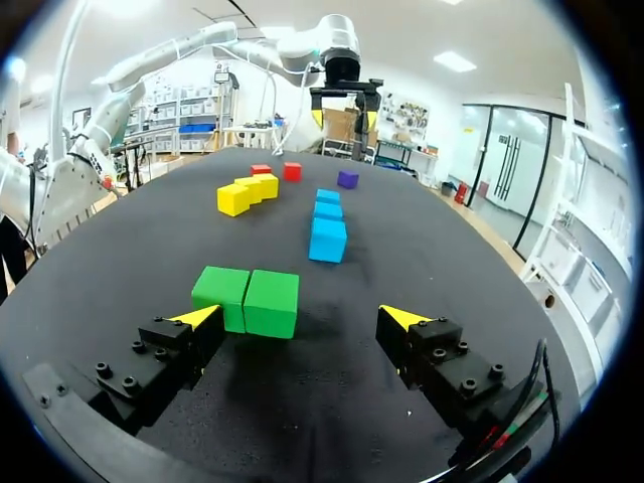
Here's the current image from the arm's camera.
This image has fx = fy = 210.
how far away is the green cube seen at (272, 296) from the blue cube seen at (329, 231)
9.2 centimetres

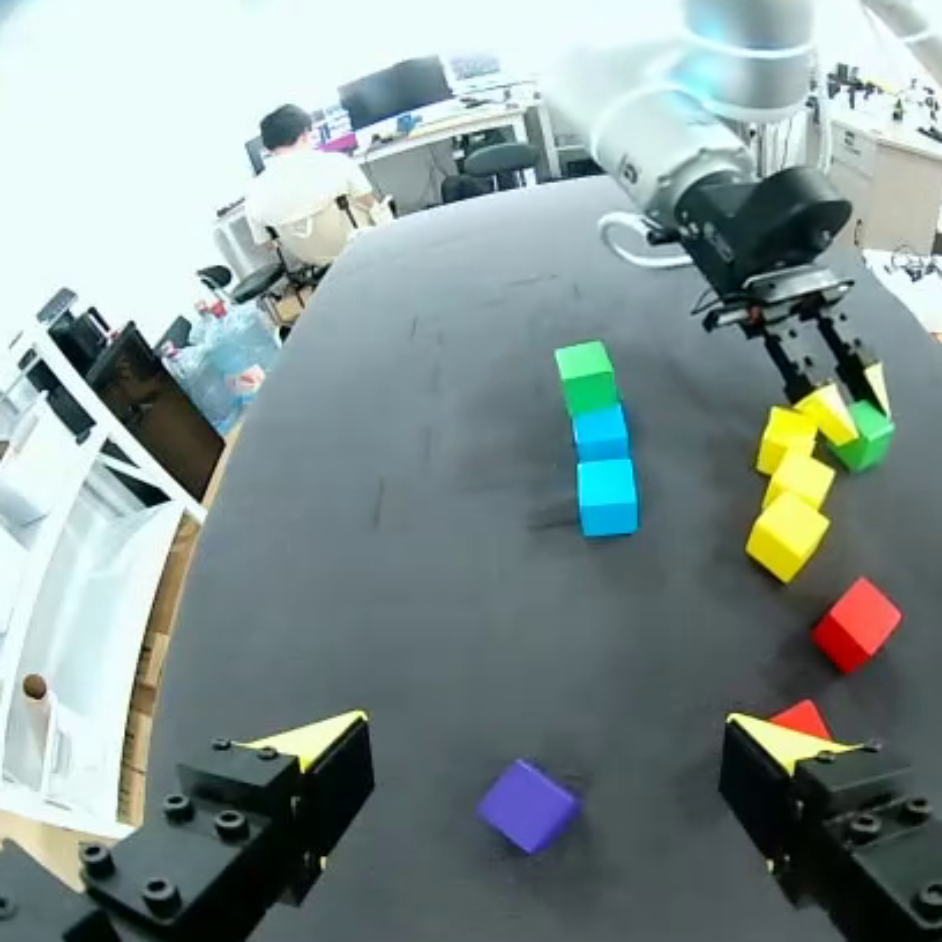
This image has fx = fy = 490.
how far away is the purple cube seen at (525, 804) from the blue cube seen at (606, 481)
16.6 centimetres

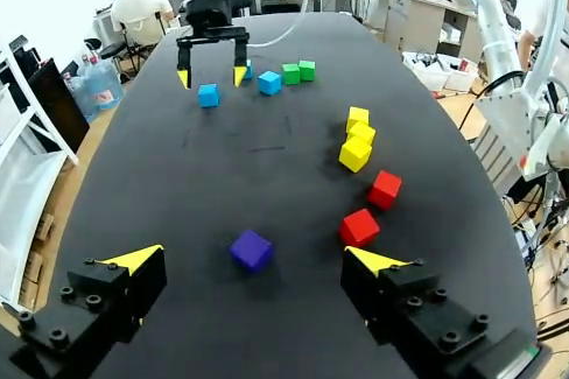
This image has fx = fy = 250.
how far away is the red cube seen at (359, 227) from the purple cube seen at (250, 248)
11.3 centimetres

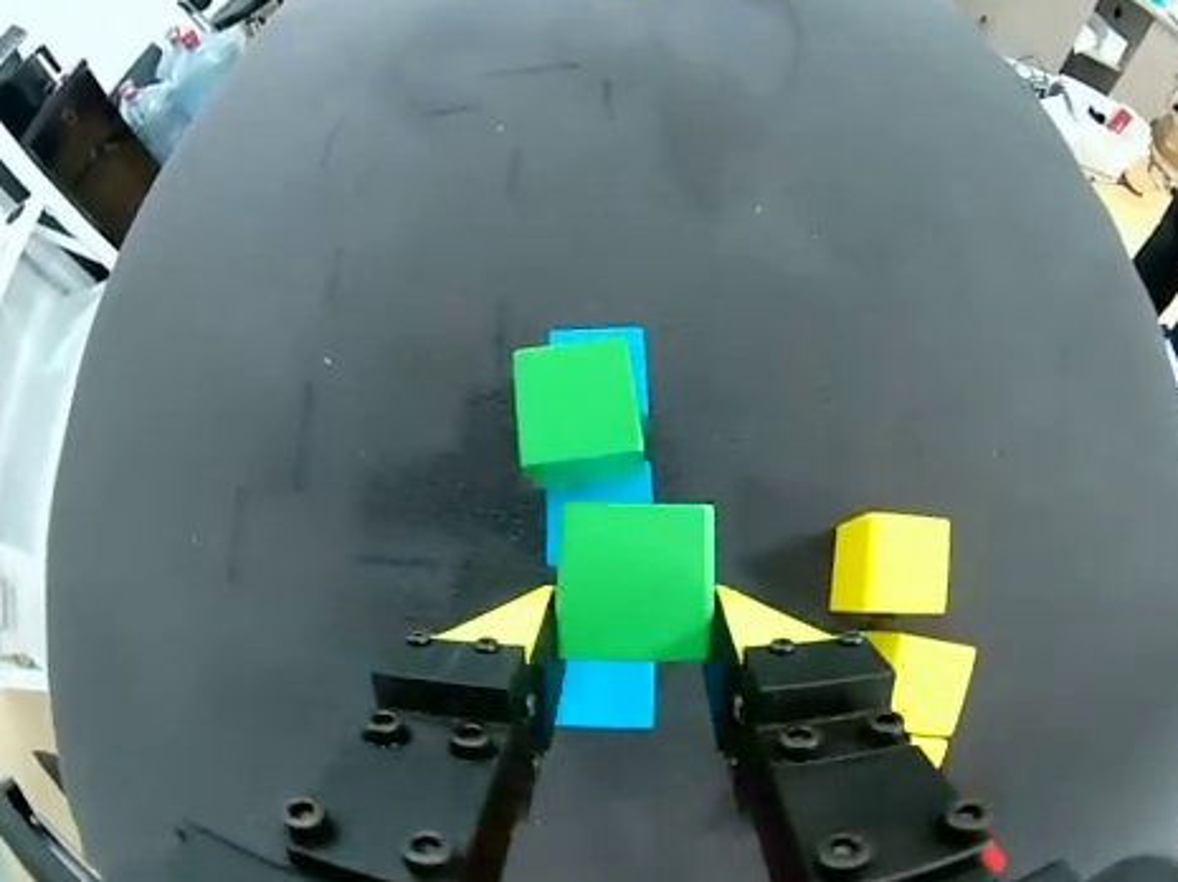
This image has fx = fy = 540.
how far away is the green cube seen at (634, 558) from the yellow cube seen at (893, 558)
8.9 centimetres

